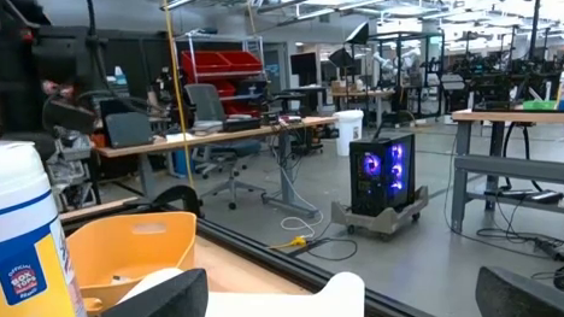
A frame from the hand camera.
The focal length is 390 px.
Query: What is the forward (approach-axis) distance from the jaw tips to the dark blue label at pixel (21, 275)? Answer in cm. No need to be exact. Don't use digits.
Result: five centimetres
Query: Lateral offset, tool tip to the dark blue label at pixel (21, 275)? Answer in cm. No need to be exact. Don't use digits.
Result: left: thirteen centimetres
